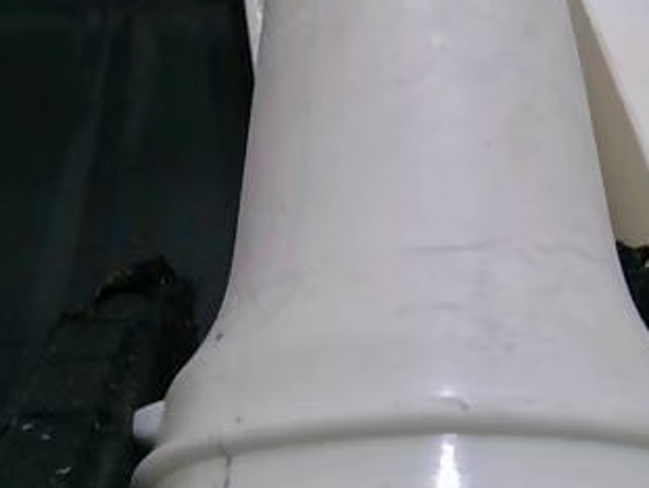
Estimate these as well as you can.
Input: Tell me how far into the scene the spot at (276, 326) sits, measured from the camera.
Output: 6.5 centimeters.
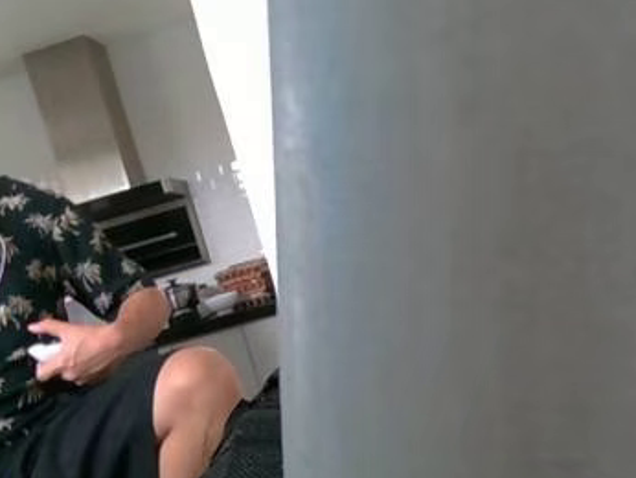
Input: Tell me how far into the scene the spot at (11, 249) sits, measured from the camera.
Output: 128.8 centimeters.
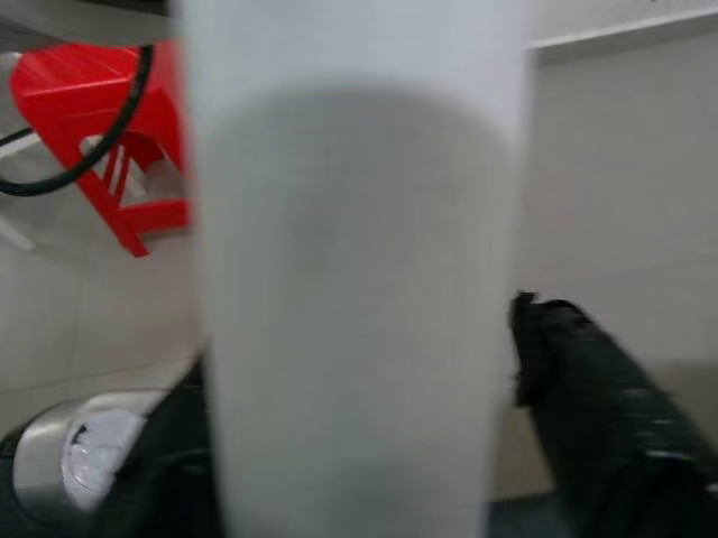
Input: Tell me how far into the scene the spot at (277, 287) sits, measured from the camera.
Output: 6.1 centimeters.
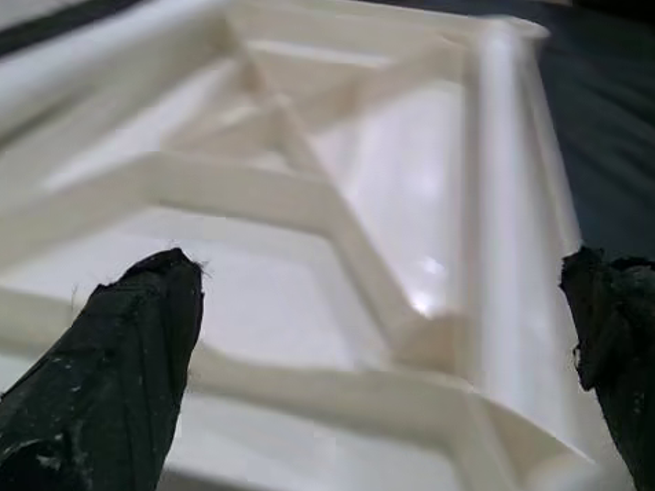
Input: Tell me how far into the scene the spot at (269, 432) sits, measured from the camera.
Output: 16.5 centimeters.
